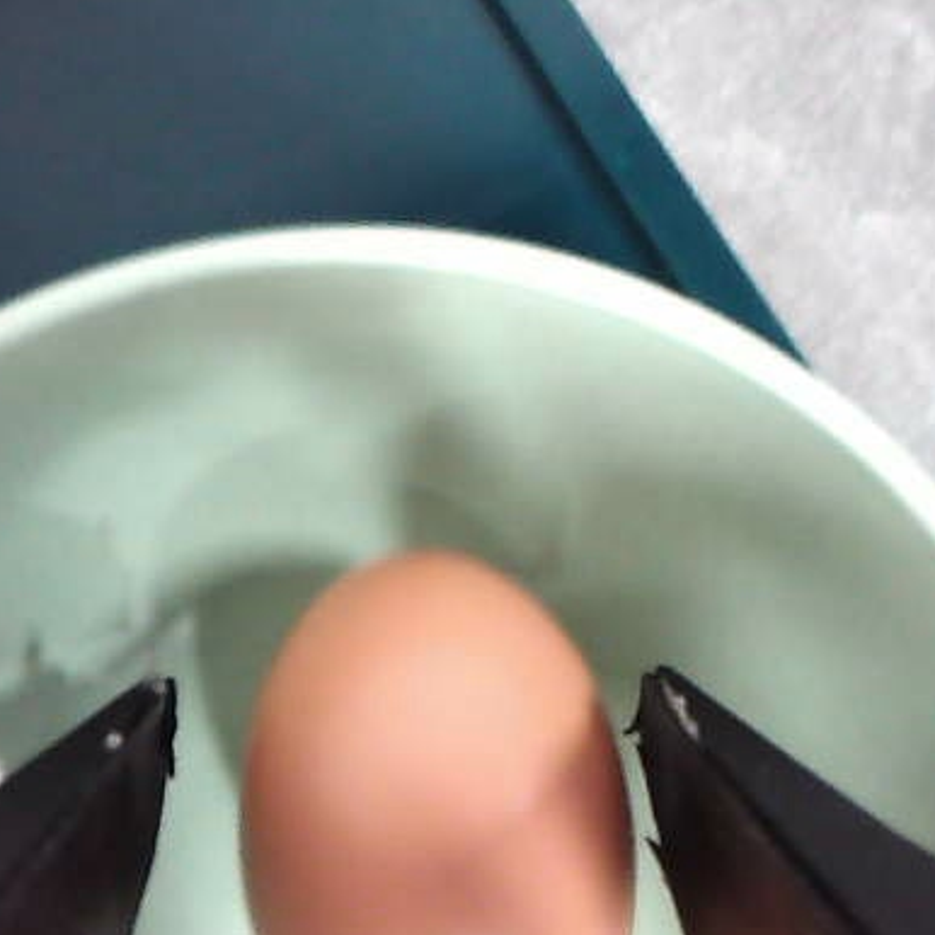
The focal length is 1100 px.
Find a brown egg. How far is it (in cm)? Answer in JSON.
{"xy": [439, 861], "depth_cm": 10.0}
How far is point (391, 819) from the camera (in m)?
0.102
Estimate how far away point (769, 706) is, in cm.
12.7
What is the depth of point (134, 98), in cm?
15.8
